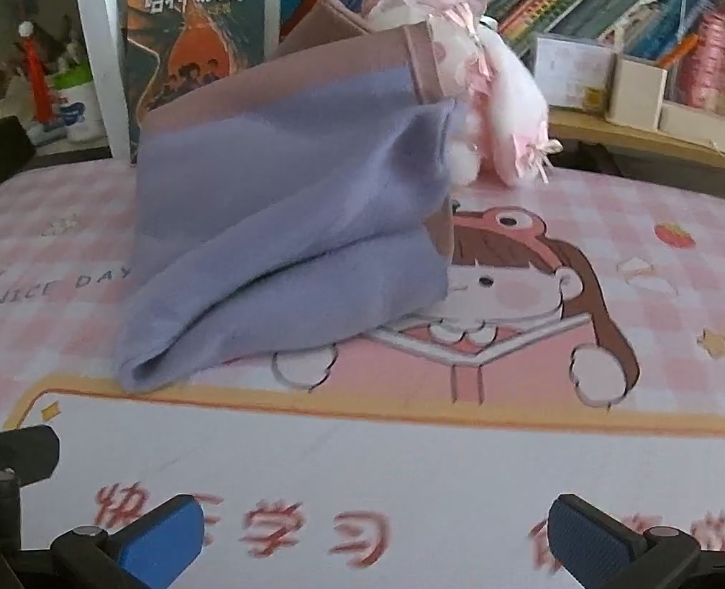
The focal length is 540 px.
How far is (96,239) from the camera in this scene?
41.6cm

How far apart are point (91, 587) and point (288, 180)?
29.2 centimetres

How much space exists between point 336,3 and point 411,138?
0.675ft

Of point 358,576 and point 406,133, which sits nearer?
point 358,576

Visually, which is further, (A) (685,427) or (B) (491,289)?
(B) (491,289)

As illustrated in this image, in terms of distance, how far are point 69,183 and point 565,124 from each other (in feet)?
1.730

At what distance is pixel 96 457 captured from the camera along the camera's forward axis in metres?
0.236

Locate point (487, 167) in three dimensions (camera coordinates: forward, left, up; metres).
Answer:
(0.442, -0.105, 0.110)

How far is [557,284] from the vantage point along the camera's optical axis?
0.336m

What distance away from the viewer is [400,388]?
0.267m

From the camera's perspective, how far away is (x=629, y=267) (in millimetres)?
352

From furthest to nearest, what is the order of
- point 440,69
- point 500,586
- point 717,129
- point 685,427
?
1. point 717,129
2. point 440,69
3. point 685,427
4. point 500,586

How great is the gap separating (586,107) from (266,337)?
432mm

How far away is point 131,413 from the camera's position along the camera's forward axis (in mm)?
259

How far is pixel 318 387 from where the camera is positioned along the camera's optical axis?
0.885 feet

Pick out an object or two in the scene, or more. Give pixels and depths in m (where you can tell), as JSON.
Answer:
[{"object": "dusty-pink band", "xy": [295, 77]}, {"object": "pink checked table mat", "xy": [715, 295], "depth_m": 0.326}]

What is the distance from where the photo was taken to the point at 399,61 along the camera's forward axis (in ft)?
1.165

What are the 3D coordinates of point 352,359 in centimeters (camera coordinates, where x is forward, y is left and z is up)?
(28.5, 0.5, -3.5)
